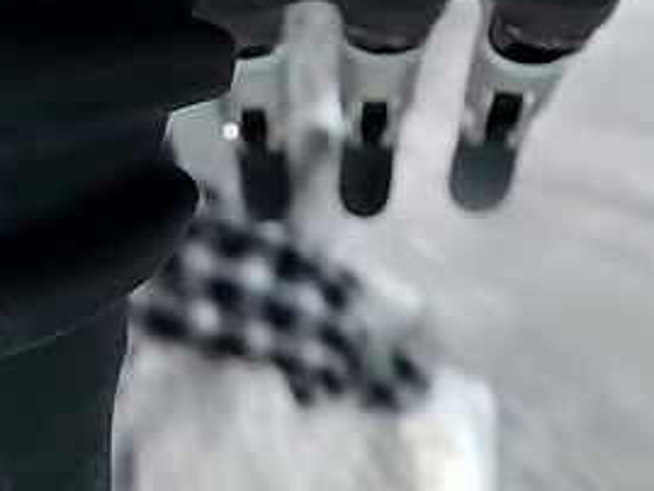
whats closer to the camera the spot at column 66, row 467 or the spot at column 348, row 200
the spot at column 66, row 467

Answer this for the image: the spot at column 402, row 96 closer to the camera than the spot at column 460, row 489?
yes

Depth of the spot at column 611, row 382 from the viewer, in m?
0.772m

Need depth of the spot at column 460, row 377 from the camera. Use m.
0.965m

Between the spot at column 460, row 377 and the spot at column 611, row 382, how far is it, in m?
0.228m

